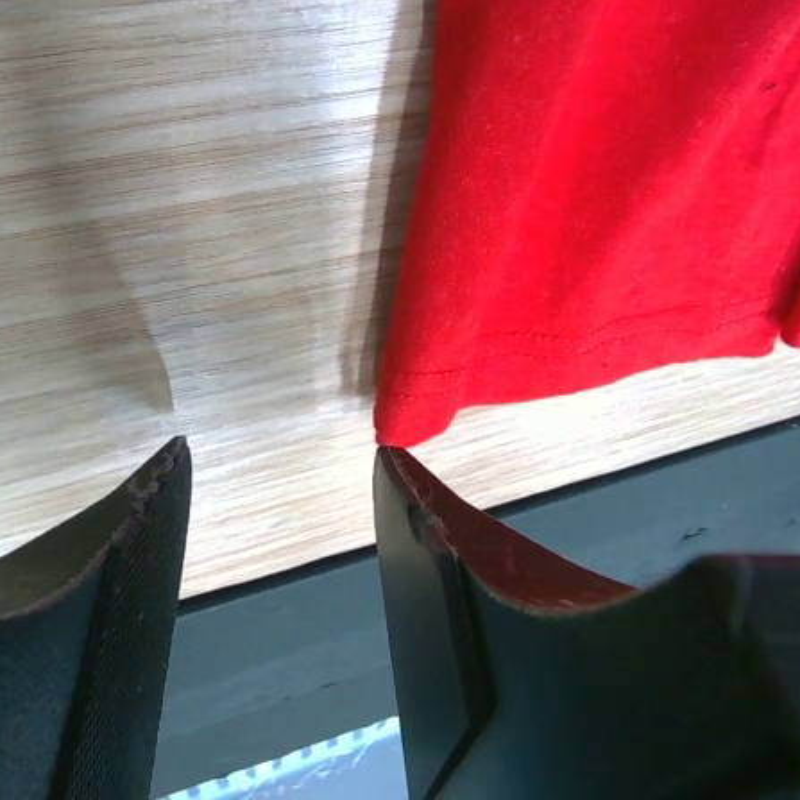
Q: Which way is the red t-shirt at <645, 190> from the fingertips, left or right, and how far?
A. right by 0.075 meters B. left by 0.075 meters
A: A. right by 0.075 meters
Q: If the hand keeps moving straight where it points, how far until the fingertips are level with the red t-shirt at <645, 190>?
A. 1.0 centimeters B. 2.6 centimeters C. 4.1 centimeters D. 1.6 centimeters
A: C. 4.1 centimeters
